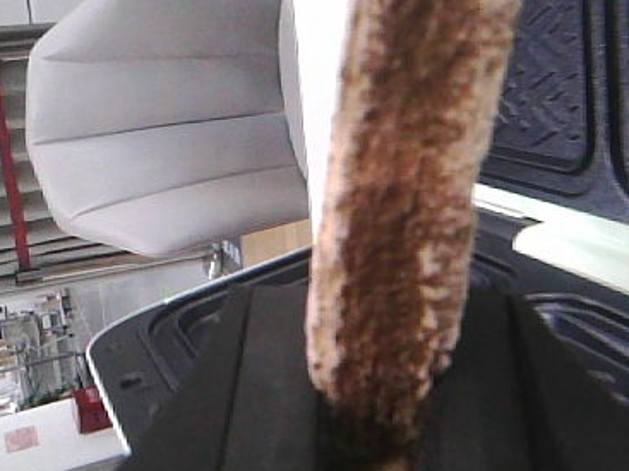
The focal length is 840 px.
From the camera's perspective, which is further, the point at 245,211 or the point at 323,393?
the point at 245,211

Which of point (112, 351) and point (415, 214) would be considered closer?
point (415, 214)

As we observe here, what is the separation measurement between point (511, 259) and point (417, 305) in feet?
0.838

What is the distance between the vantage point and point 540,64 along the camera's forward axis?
1.112 ft

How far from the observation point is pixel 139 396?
0.961 ft

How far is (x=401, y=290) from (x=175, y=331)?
25.0 centimetres

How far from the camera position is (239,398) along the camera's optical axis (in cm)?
9.2

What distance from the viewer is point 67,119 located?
155.9cm

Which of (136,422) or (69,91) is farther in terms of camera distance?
(69,91)

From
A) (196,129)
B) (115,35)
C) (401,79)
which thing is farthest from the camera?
(196,129)

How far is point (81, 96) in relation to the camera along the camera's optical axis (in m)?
1.544

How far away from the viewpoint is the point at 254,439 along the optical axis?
8.6 cm

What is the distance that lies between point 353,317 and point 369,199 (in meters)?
0.014

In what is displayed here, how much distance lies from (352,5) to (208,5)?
1.481 meters

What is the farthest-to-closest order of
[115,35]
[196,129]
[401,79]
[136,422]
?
[196,129] → [115,35] → [136,422] → [401,79]

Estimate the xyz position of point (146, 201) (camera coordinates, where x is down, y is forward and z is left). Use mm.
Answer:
(-63, 1539, 301)

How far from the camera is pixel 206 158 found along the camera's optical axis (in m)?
1.587

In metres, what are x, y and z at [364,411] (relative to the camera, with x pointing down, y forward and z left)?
(0.019, 0.095, -0.006)

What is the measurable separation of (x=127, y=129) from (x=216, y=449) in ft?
5.084

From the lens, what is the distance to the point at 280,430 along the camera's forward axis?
3.44 inches

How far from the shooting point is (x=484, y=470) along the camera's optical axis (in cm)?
8.5

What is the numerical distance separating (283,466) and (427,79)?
1.55 inches

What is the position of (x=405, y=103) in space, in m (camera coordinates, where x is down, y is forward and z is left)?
(-0.013, 0.080, -0.009)
